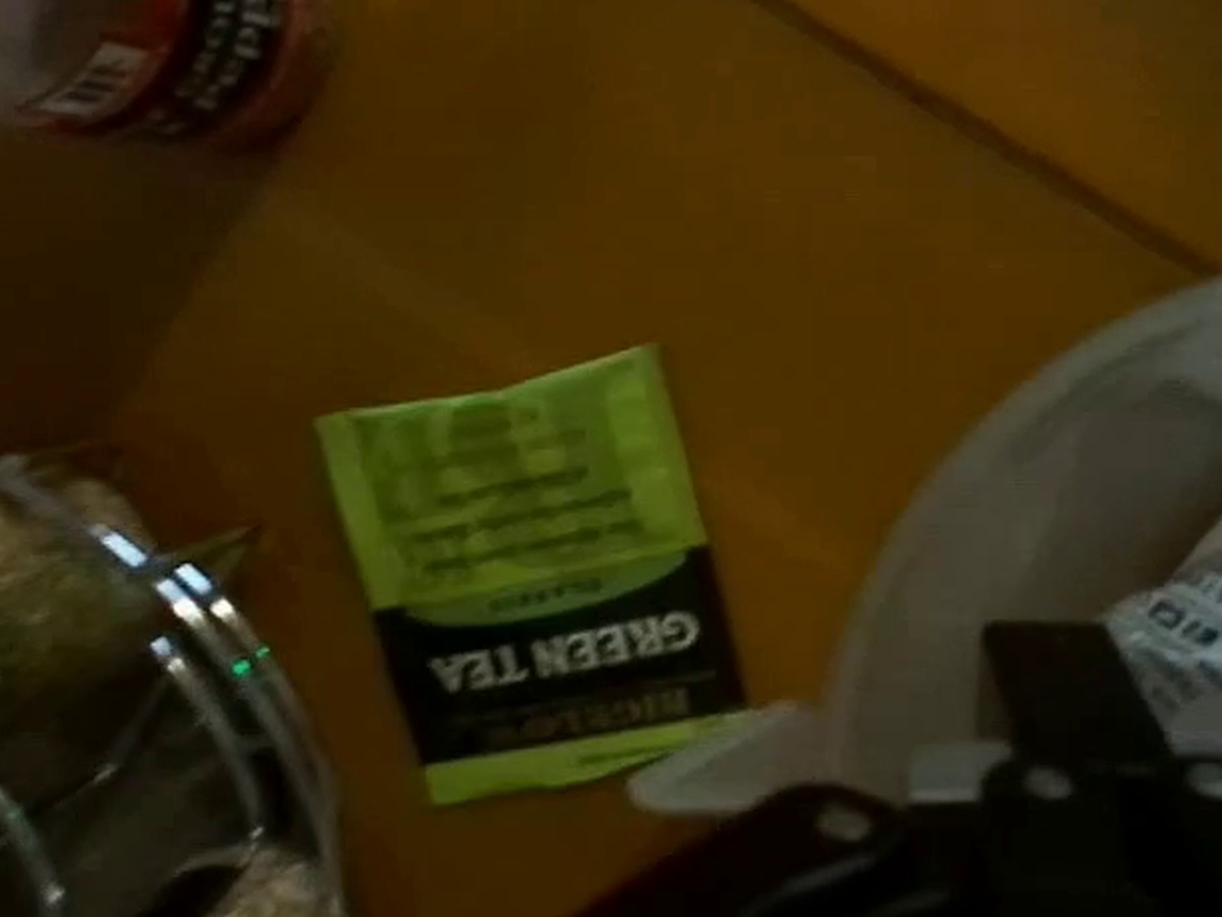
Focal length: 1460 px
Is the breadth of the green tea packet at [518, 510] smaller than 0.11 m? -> Yes
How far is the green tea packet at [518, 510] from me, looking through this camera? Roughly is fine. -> Approximately 0.27 m
